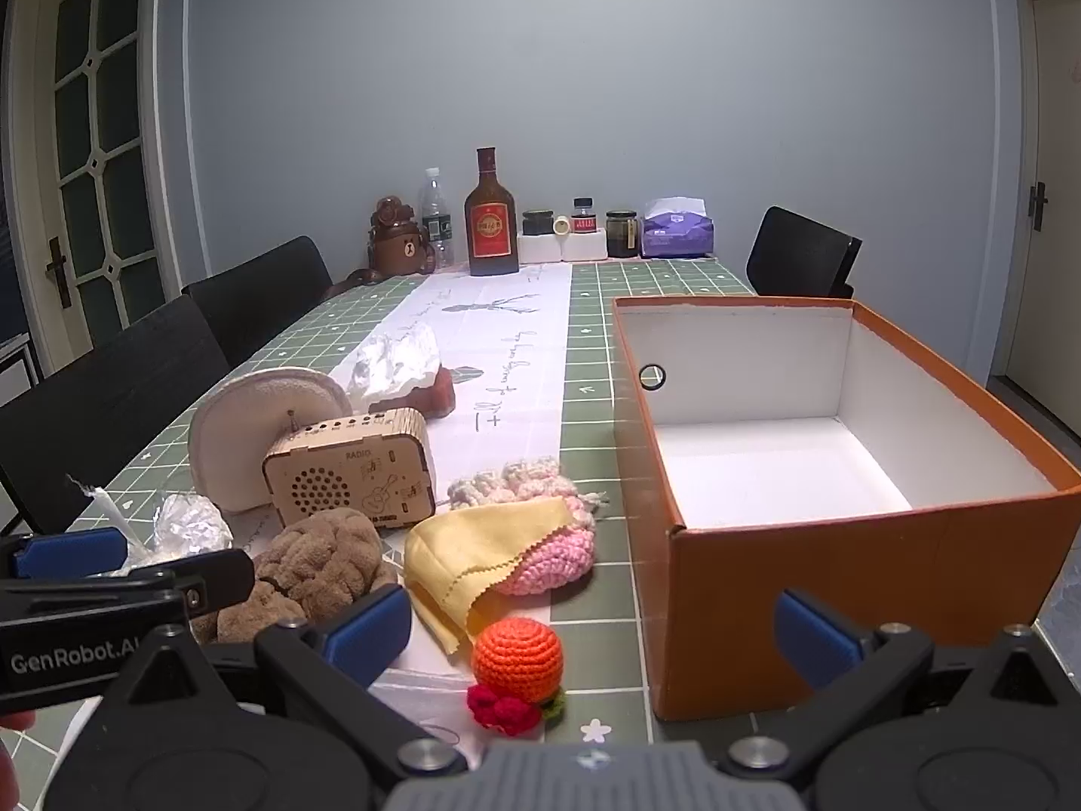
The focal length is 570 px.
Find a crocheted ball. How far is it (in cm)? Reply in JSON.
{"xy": [563, 556], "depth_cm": 31.5}
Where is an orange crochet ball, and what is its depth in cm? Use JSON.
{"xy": [517, 652], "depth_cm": 23.4}
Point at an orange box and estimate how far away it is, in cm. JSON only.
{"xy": [798, 443], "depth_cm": 46.2}
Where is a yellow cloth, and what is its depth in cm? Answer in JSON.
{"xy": [459, 553], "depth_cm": 30.7}
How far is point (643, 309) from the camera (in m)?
0.44
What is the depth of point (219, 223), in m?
1.11
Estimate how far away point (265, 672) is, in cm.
7.7
